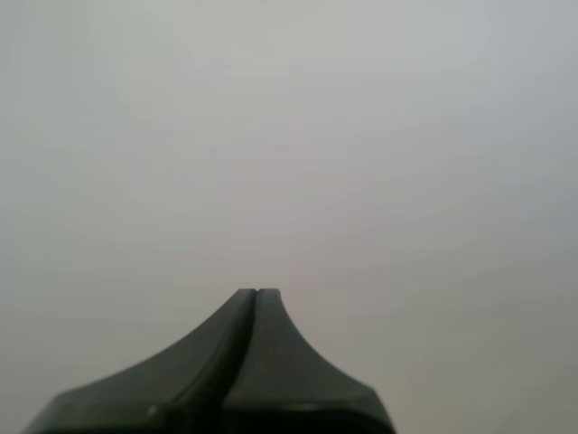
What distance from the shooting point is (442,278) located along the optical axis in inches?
15.02

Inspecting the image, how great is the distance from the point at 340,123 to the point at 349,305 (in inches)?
7.78

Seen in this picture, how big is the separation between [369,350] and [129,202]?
1.039ft

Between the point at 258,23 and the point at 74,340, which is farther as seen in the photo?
the point at 74,340

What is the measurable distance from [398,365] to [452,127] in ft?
0.887

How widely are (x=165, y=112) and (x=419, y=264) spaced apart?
1.028 feet

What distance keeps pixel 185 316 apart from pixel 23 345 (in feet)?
0.700

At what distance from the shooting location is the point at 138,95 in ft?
1.184

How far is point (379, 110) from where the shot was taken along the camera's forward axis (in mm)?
351

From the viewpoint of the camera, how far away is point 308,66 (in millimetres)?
346

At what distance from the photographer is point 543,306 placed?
38.3 cm

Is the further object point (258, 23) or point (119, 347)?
point (119, 347)

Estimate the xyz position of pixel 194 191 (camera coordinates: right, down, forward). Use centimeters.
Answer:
(-10.8, -2.7, 37.7)

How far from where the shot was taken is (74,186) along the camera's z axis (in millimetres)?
385

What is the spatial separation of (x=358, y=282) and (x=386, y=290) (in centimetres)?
3.1

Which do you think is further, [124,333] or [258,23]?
[124,333]

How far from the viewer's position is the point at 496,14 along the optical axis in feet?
1.073

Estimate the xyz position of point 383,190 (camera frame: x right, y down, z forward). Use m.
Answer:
(0.091, -0.027, 0.367)

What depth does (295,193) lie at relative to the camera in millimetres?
371

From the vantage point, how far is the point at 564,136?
349 mm

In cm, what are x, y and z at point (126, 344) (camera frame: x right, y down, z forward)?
(-20.4, 15.5, 42.1)
